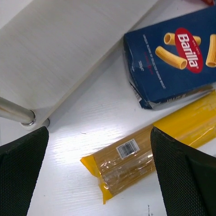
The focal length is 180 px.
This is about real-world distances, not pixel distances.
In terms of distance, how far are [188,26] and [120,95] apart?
0.178 metres

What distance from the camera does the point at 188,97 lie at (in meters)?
0.365

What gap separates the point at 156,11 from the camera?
0.418 metres

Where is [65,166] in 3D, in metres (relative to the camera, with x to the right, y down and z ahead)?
(-0.084, 0.116, 0.346)

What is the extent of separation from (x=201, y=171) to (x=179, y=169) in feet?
0.072

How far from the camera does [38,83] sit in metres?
0.314

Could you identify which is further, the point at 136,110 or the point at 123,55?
the point at 123,55

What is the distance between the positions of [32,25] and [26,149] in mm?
319

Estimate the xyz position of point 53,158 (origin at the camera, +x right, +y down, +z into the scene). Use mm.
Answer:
(-110, 102, 351)

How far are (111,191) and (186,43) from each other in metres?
0.294

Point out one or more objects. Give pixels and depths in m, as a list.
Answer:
- blue box (186, 54): 0.313 m

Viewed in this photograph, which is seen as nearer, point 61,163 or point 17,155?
point 17,155

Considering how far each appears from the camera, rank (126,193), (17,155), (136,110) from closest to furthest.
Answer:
(17,155), (126,193), (136,110)

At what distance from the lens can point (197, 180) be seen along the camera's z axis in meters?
0.073

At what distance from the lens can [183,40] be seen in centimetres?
31.7

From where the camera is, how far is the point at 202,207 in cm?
7.1

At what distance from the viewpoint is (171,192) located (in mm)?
101

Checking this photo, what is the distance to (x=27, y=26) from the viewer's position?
345 mm
